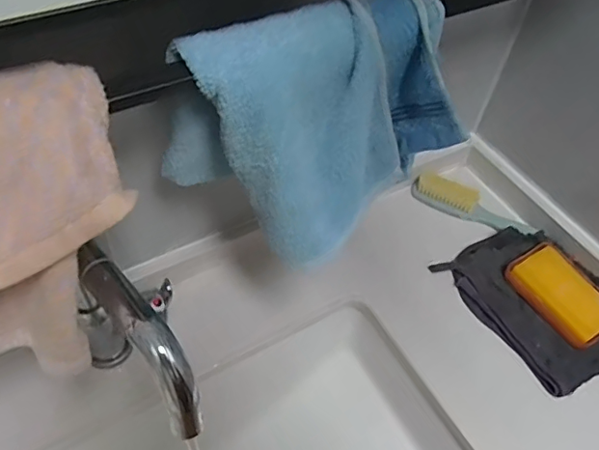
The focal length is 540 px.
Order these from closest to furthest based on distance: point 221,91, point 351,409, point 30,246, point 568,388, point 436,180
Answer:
point 30,246 < point 221,91 < point 568,388 < point 351,409 < point 436,180

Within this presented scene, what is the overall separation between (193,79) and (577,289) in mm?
506

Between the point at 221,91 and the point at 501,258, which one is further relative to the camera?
the point at 501,258

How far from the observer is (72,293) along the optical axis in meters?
0.312

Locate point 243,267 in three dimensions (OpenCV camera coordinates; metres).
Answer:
(-0.065, 0.050, 0.621)

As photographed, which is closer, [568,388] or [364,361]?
[568,388]

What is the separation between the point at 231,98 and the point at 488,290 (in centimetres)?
42.6

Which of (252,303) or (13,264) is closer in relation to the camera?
(13,264)

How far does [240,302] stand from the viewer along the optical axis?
0.627m

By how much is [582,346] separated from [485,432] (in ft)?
0.770

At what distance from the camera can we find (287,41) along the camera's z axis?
1.080 feet

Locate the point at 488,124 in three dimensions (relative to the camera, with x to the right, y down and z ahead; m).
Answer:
(0.254, -0.136, 0.727)

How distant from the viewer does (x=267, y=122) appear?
1.114ft

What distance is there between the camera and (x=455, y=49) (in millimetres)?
704

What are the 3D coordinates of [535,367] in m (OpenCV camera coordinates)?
(0.249, 0.150, 0.573)

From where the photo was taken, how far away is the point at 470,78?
716mm

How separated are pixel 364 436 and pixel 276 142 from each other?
398mm

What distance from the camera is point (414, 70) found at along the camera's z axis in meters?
0.390

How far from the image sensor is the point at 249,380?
626 mm

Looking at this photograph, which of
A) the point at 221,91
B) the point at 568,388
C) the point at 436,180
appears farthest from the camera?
the point at 436,180

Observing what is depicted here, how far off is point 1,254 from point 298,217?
19.7 centimetres

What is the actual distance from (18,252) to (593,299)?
1.911 feet

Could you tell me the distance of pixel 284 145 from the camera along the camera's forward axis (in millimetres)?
356
